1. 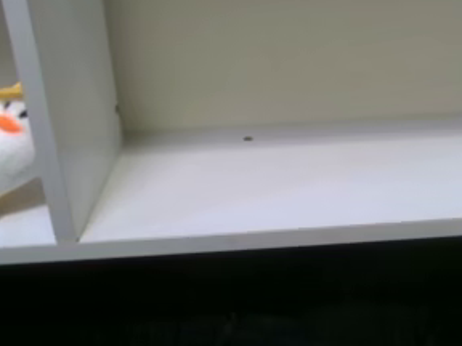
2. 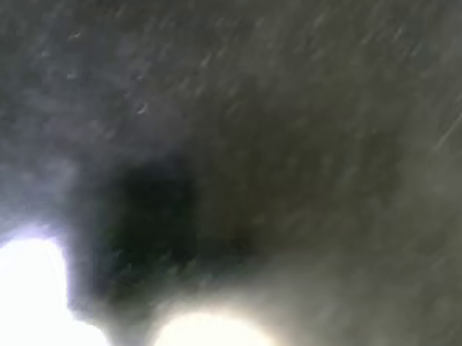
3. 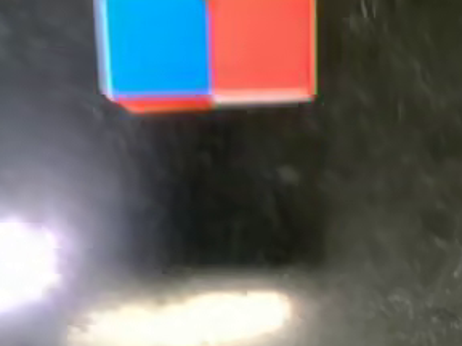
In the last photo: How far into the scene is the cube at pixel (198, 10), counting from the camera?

12.7 centimetres.

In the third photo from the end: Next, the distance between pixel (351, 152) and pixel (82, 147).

20.9 centimetres.

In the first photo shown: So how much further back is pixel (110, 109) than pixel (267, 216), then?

9.3 centimetres.

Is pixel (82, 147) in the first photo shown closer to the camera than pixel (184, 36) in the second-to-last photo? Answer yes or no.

No.

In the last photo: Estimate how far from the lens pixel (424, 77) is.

18.4 centimetres.

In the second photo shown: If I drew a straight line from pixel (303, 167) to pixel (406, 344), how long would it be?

8.7 centimetres.

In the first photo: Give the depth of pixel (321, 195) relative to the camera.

35.4 centimetres.

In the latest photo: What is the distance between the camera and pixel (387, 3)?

18.2 centimetres.

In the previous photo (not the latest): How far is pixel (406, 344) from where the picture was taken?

21.3 centimetres.

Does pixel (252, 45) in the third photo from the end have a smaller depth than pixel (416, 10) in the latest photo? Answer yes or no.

No.

